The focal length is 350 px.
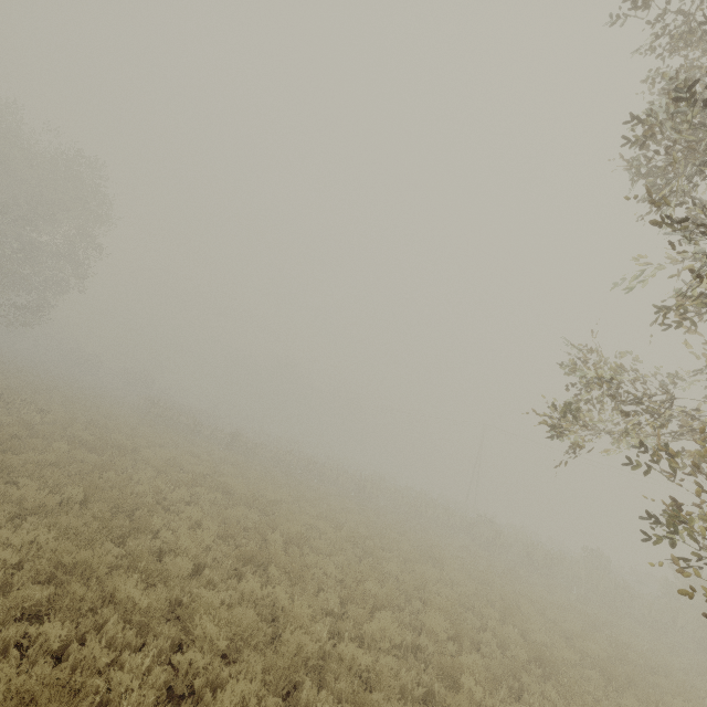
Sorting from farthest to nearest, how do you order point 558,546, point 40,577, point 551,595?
1. point 558,546
2. point 551,595
3. point 40,577

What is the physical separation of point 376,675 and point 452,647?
2378mm

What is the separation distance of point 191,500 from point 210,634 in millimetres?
7163

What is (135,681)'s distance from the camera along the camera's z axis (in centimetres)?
424

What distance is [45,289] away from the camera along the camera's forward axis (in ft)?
92.9

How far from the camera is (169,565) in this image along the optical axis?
6.54m

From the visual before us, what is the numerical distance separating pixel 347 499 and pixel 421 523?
6.27m

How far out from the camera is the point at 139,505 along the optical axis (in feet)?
31.2

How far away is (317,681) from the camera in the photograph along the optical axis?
5.65 m

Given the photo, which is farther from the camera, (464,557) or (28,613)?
(464,557)

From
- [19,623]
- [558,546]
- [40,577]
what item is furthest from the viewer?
[558,546]

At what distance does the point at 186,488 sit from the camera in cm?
1161

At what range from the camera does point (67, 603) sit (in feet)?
16.3

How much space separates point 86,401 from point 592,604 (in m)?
32.1

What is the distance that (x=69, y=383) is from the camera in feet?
103

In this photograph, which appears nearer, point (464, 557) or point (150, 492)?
point (150, 492)

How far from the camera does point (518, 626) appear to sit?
410 inches

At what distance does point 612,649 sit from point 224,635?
13.7 metres
